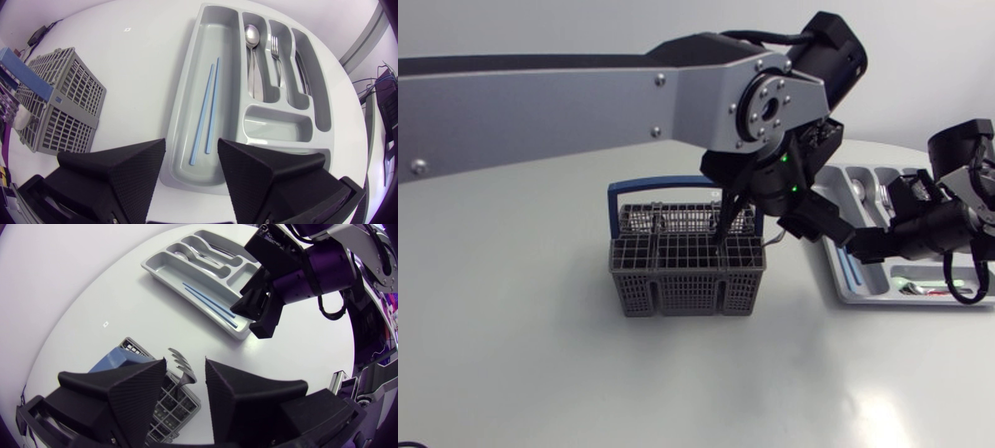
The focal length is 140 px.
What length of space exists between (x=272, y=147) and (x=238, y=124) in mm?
59

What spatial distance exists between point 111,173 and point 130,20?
1.422 feet

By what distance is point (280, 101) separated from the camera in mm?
177

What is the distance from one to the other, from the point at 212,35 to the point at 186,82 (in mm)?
174

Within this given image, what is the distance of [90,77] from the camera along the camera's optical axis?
184mm

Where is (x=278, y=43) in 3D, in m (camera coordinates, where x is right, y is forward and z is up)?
(0.208, 0.278, 0.149)

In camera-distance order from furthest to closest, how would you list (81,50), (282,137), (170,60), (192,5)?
(192,5), (81,50), (170,60), (282,137)

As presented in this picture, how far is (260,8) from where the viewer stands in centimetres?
37.3

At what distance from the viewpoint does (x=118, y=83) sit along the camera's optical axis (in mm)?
244

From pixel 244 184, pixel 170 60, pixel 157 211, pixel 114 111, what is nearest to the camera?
pixel 244 184

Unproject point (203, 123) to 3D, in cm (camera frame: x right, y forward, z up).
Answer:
(1.5, 20.9, -2.8)

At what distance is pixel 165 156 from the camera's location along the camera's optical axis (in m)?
0.16

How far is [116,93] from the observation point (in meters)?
0.23

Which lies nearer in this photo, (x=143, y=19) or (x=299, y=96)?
(x=299, y=96)

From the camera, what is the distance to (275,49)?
272mm

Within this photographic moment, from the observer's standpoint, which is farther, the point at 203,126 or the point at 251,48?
the point at 251,48

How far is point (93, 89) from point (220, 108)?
0.702 ft

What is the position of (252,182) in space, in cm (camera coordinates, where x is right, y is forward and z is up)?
(3.0, 6.0, -3.9)

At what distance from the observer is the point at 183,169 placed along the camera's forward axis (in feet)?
0.60

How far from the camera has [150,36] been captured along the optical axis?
11.70 inches

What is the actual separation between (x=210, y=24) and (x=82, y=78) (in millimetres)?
294

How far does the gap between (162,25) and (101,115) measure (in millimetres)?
256

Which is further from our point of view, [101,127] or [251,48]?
[251,48]
